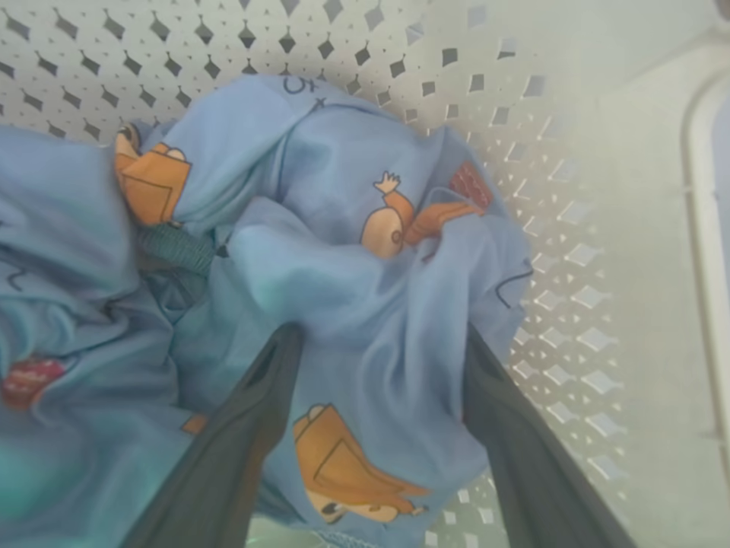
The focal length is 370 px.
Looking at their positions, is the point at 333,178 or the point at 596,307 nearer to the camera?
the point at 333,178

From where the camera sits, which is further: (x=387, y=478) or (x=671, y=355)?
(x=671, y=355)

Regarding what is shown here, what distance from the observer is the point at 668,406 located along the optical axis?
23.2cm

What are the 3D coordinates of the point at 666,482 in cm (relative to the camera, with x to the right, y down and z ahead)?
(20.4, 14.1, 22.6)

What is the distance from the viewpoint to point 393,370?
3.42 inches

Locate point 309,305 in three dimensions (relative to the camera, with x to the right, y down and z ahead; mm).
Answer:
(-14, 8, 95)

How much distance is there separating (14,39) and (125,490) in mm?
127

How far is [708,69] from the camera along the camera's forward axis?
0.887ft

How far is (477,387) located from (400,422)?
20 mm

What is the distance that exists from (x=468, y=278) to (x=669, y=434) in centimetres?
25.6

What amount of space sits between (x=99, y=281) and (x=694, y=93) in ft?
1.275

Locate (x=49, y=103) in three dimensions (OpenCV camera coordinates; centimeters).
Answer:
(-10.3, -5.6, 12.5)

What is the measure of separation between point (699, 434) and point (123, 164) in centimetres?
36.4

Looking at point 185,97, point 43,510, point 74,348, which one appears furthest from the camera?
point 185,97

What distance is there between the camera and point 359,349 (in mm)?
93

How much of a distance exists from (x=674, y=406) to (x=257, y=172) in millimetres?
298

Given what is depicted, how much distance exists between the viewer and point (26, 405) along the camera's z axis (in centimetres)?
9.0

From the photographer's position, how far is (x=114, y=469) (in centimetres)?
9.4

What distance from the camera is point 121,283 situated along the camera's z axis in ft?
0.387

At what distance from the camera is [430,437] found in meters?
0.084

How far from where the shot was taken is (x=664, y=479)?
22.6 cm

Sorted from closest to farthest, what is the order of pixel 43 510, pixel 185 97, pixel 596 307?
pixel 43 510 < pixel 185 97 < pixel 596 307

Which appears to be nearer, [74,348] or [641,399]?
[74,348]
